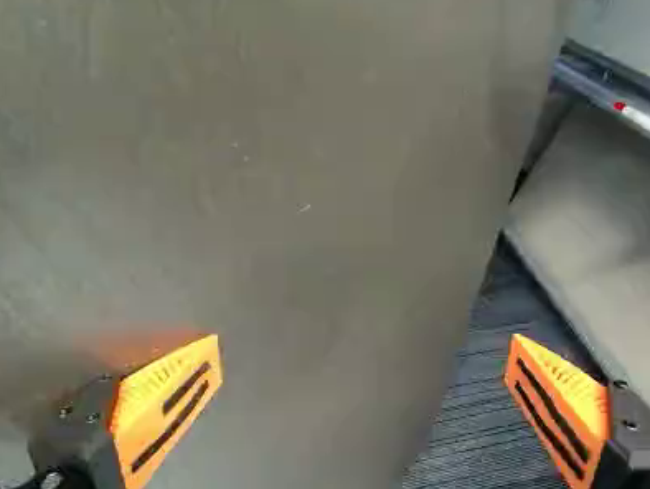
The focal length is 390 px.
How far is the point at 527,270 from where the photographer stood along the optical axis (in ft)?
4.493

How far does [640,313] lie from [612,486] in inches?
45.38

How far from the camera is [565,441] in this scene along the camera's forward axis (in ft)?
0.417

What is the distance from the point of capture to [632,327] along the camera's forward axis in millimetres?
995

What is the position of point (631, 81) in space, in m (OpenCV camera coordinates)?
(0.647, -0.345, 0.794)

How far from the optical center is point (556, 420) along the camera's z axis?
0.437 feet

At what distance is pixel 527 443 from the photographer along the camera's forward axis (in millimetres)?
924

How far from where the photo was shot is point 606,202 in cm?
108.2

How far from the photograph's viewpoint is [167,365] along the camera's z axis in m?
0.156

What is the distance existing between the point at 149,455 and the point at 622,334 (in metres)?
1.262

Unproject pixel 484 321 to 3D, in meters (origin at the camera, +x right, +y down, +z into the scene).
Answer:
(0.507, 0.244, 1.211)

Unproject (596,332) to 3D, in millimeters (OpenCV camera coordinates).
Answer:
(802, 261, 1098)

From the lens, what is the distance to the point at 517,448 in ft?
3.009

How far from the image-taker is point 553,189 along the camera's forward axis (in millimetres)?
1301

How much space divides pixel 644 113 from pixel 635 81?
0.086m
